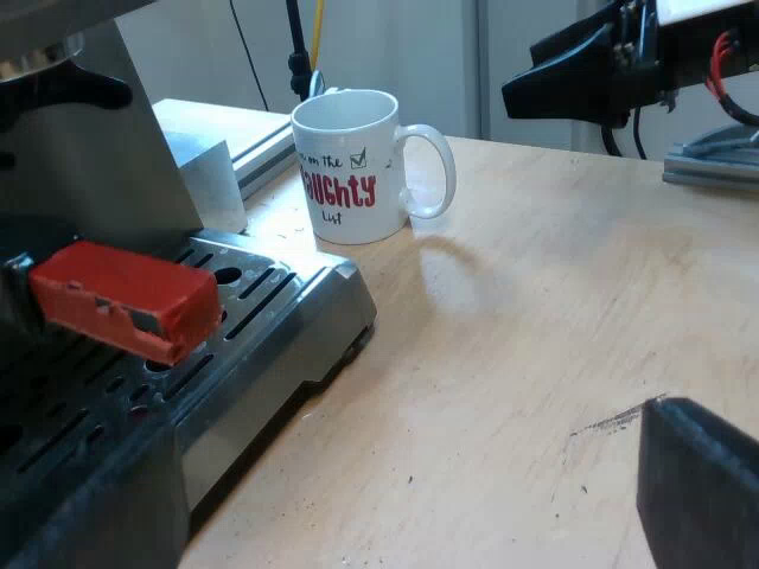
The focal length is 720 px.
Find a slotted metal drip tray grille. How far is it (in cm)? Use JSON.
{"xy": [75, 391], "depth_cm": 36.9}
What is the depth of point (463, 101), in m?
1.451
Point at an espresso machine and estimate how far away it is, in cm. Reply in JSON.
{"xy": [83, 168], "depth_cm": 39.7}
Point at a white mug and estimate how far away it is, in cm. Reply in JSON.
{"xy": [349, 133], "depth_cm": 50.5}
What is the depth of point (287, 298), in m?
0.408
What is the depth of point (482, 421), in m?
0.394
